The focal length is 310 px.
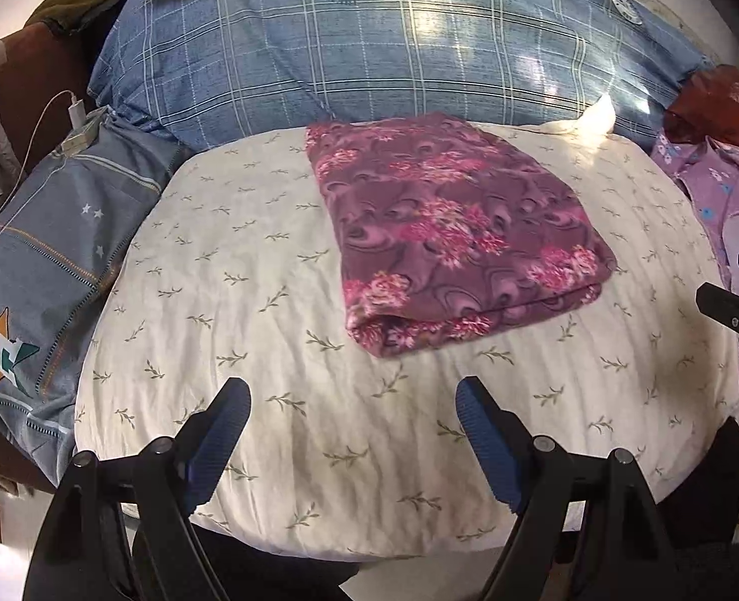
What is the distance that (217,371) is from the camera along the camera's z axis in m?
0.194

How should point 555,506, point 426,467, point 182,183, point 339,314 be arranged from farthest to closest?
point 182,183 > point 339,314 > point 426,467 > point 555,506

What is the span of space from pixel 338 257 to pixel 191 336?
0.436 feet

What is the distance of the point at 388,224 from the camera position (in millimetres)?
212

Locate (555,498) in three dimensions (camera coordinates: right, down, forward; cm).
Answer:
(4.4, 4.6, 5.2)

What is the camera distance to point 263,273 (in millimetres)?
242

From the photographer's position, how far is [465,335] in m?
0.198

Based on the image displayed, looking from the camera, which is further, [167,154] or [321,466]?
[167,154]

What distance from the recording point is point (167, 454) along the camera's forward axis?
6.2 cm

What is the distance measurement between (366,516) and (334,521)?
0.061ft

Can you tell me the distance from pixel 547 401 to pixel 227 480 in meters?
0.215

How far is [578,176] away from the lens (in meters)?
0.349

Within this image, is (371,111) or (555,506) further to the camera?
(371,111)

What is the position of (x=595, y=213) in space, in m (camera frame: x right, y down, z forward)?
(0.286, -0.108, 0.303)

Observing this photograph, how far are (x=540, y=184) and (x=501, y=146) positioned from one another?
0.085 meters

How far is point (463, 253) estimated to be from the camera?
0.202 metres

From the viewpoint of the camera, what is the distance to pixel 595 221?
294mm

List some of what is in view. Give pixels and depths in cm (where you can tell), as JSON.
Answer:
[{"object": "cream leaf-print pillow", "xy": [268, 321], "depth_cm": 21.7}, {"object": "grey-blue pillow", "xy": [42, 271]}]
